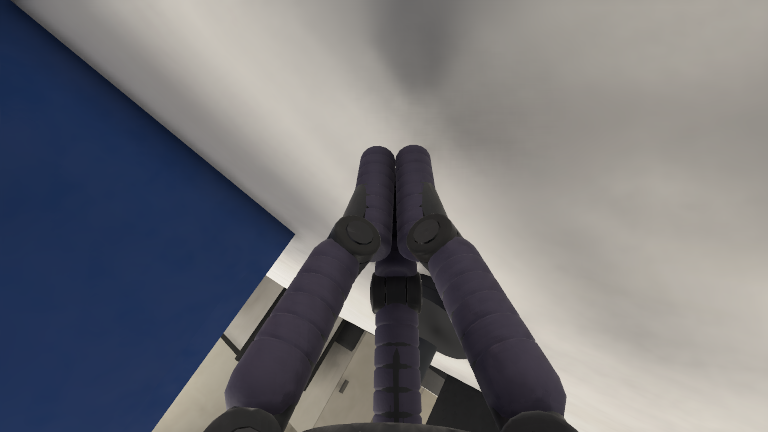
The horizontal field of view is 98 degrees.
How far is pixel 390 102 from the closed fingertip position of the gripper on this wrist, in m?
0.040

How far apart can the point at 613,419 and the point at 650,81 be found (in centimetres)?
50.0

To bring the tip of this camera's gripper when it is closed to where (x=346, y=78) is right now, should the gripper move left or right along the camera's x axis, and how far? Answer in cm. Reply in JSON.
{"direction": "left", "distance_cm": 2.1}

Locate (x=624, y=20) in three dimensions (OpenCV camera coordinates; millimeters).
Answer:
(57, -46, 79)

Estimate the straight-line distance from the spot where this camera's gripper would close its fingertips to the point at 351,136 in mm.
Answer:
69

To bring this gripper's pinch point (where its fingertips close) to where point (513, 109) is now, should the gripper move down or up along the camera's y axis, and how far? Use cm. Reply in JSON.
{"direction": "up", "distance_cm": 2.4}

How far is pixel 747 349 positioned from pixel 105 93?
1.724ft

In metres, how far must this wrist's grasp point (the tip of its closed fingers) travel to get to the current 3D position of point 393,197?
0.014

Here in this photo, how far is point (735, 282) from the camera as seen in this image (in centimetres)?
12.9

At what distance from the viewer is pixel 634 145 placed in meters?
0.104

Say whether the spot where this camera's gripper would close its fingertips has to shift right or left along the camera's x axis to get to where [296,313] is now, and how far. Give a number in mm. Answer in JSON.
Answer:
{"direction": "left", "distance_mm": 23}

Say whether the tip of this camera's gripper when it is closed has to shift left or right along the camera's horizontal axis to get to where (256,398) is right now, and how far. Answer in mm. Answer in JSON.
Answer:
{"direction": "left", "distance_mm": 27}

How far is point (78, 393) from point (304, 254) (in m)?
0.333

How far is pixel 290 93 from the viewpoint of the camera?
0.182 meters

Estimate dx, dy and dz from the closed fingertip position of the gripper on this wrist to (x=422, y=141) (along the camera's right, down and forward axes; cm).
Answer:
(1.4, -2.2, 2.8)

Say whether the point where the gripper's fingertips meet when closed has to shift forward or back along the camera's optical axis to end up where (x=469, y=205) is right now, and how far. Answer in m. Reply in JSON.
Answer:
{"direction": "forward", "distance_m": 0.053}

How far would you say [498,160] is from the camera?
14.1cm

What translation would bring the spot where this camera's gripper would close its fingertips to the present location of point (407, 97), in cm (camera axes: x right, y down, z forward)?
(0.5, -3.6, 0.9)

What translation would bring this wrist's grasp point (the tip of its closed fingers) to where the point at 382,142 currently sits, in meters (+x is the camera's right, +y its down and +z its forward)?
(-0.005, -0.026, 0.046)

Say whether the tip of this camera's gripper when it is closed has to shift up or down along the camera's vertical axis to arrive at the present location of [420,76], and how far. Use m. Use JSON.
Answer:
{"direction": "up", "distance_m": 0.039}
